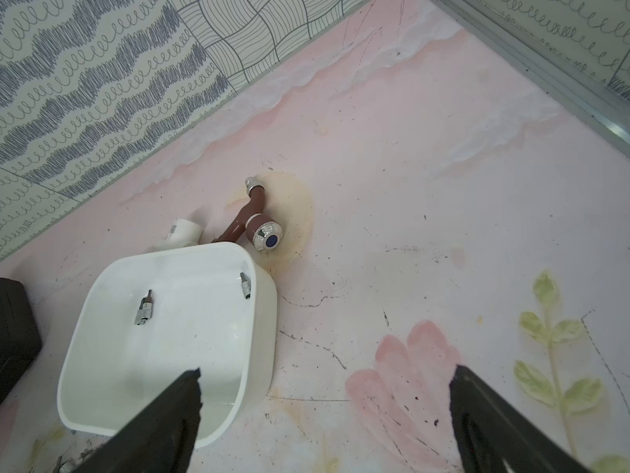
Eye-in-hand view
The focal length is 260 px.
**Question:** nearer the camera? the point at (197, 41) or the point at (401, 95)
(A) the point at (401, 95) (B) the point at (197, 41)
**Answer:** (A) the point at (401, 95)

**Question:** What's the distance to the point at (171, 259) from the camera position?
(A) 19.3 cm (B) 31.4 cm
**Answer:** (B) 31.4 cm

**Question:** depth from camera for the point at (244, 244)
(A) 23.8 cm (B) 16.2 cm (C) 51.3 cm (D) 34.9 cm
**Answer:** (D) 34.9 cm

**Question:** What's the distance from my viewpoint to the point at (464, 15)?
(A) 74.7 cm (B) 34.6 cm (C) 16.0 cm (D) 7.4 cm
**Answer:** (B) 34.6 cm

